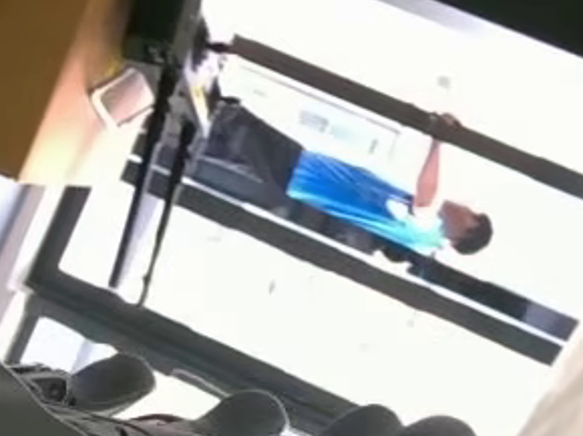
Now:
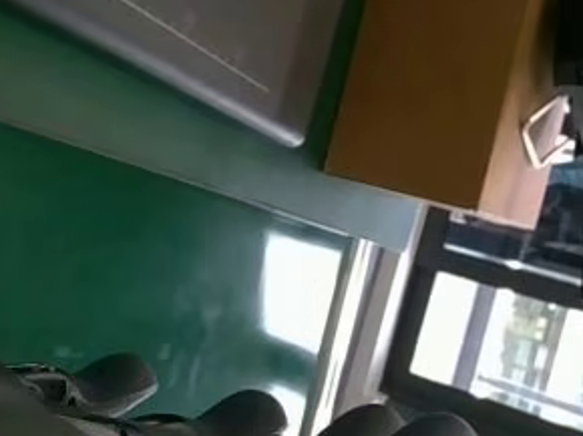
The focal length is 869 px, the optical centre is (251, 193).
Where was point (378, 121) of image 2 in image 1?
out of view
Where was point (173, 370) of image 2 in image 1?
out of view
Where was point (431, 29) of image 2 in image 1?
out of view
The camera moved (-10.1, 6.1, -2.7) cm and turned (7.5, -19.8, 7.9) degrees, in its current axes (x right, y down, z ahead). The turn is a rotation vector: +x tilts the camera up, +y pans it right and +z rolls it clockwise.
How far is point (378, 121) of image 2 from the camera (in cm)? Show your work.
In image 1: out of view, so can't triangulate
Depth ~ 61.7 cm
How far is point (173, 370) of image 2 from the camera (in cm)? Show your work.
In image 1: out of view, so can't triangulate
Depth ~ 55.5 cm
